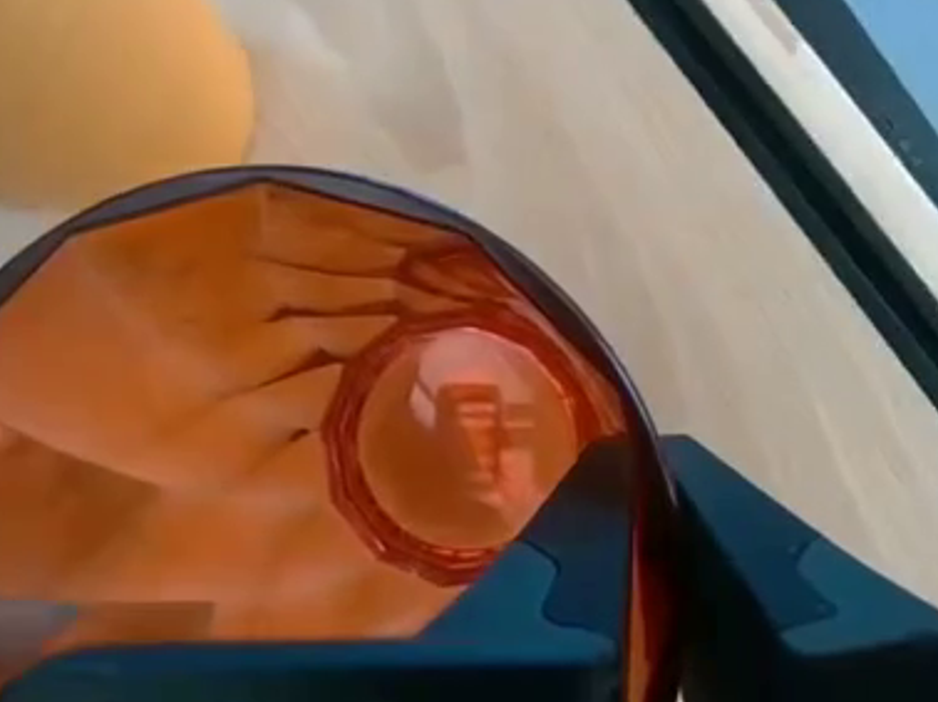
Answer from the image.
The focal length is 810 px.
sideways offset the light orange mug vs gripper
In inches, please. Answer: left: 3.7
